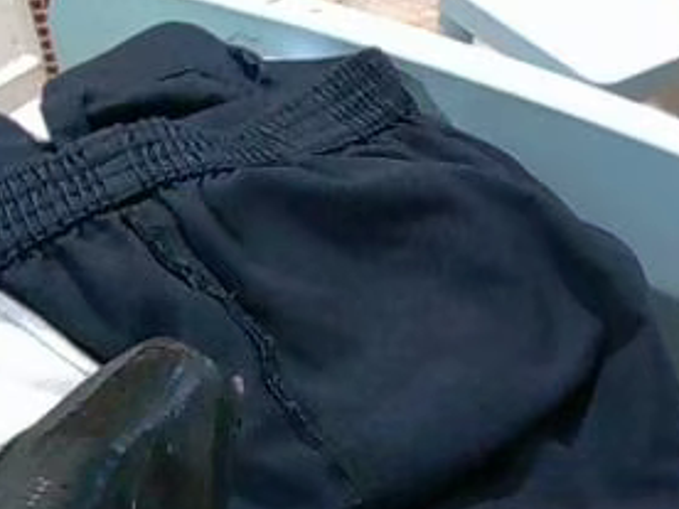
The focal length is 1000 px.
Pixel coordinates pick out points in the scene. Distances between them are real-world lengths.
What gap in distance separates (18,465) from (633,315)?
247 millimetres

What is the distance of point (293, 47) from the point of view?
420mm

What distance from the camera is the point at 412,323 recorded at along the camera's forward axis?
10.94 inches

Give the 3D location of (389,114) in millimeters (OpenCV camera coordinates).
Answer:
(19, -50, 361)

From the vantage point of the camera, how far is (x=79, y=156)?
30.2cm

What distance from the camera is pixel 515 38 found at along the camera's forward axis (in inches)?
39.78

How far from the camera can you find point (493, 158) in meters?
0.351

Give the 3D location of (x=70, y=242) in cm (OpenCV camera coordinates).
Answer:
(-7.2, -0.3, 28.6)

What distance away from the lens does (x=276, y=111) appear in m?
0.342

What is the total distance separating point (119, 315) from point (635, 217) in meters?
0.200

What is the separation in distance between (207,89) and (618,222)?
159 millimetres

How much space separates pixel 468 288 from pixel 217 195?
0.249 feet

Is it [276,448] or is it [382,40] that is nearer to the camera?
[276,448]

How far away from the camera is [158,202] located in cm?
29.3

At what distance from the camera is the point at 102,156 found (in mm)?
302

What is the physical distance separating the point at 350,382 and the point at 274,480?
3.3 cm

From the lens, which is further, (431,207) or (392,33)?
(392,33)

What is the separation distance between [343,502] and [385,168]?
0.346 feet

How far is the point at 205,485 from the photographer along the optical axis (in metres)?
0.093

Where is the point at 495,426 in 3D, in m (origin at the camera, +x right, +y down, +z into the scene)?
(0.042, 0.046, 0.261)

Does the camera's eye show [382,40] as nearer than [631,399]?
No
